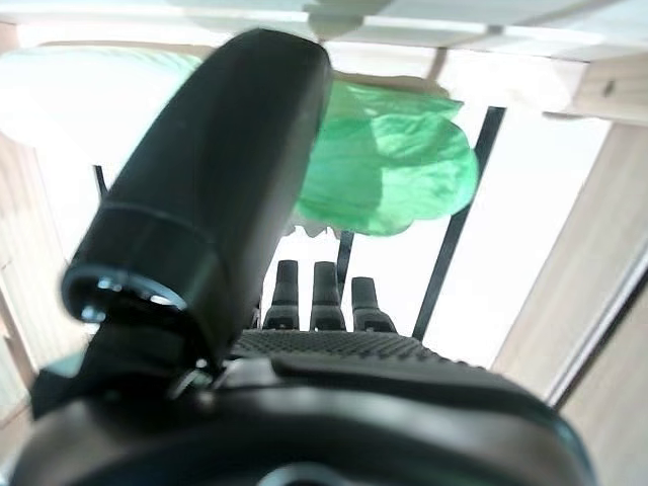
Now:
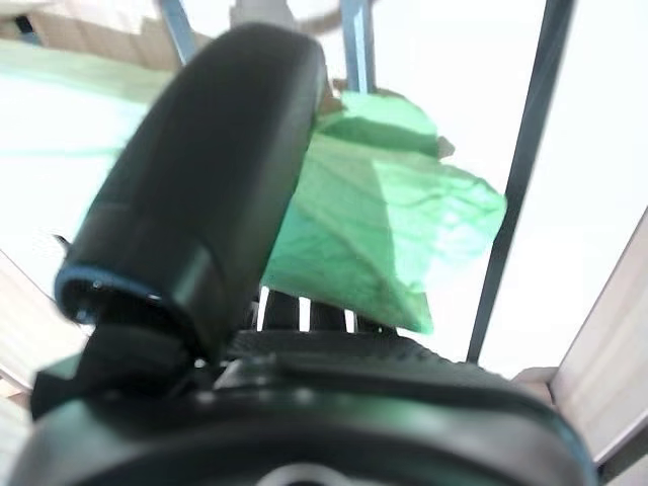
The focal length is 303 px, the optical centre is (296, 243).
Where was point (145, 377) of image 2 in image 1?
on the gripper
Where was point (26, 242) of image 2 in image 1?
[74, 202]
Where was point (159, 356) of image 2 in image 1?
on the gripper
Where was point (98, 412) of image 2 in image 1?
on the gripper
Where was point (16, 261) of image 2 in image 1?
[54, 215]
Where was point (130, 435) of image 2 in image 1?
on the gripper
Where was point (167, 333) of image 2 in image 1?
on the gripper
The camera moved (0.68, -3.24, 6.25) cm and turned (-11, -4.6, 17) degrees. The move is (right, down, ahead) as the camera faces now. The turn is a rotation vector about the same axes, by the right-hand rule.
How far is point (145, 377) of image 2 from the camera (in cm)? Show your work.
Same point in image 1: it moves with the camera, so can't triangulate
Depth by eye ≈ 5.0 cm
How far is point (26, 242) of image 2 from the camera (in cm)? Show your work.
Same point in image 1: (74, 202)
Lens distortion: small
Corrected for the turn = (74, 202) rotated by (11, 4.6, -17) degrees = (94, 208)
Disparity in x = 94 − 26 = 68 px
Pixels from centre = 94 − 296 = -202 px
Depth = (focal length × move right − pixels from centre × move ahead) ÷ disparity = (303 × 0.68 − (-202) × 6.25) ÷ 68 = (206.04 − (-1262.5)) ÷ 68 = 1468.54 ÷ 68 = 21.6 cm
